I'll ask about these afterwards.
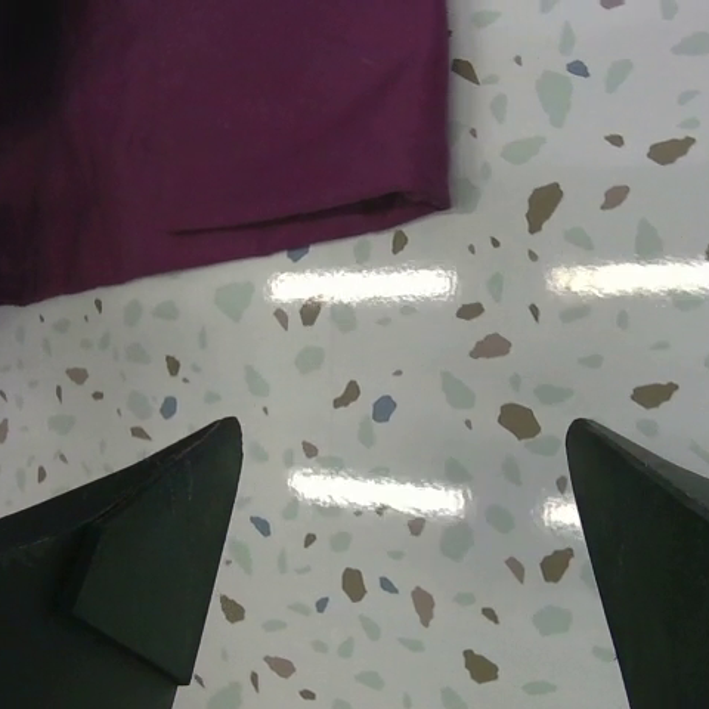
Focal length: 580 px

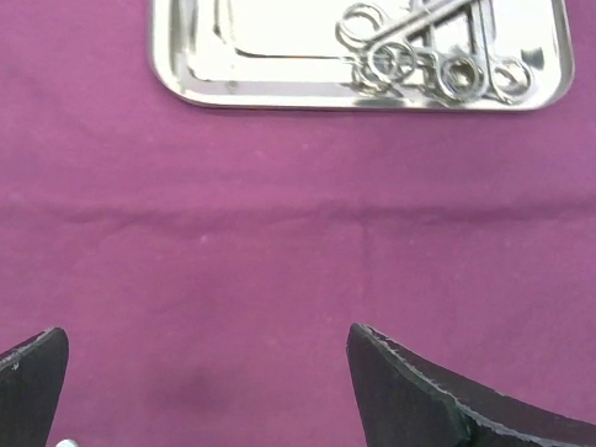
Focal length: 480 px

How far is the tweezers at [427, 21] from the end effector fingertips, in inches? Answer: Close to 9.7 in.
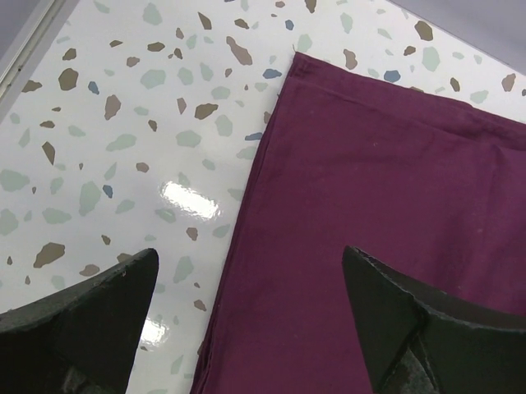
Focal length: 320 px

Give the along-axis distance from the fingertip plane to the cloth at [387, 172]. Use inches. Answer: Around 4.7 in to go.
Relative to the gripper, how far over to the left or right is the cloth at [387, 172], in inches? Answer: 4.4 in to the right or so.
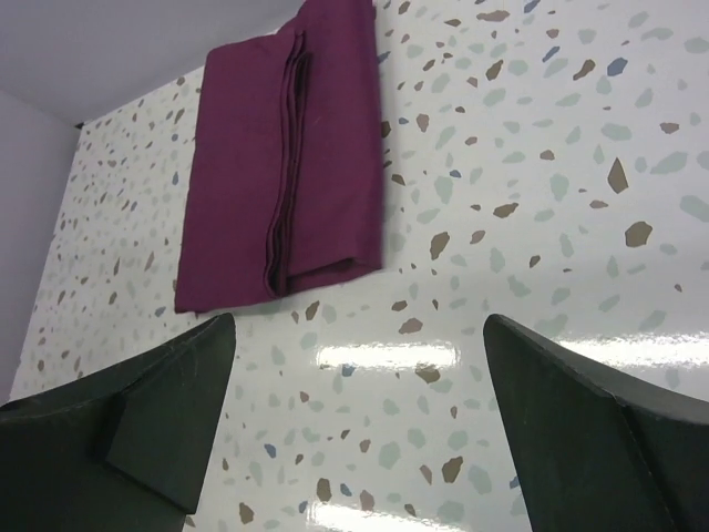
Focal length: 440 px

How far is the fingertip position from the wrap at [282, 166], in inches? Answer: The wrap at [282, 166] is 12.5 in away.
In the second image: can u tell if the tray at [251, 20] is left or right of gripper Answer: Looks like right.
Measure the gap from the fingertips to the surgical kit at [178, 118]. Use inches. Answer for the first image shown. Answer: It measures 10.5 in.
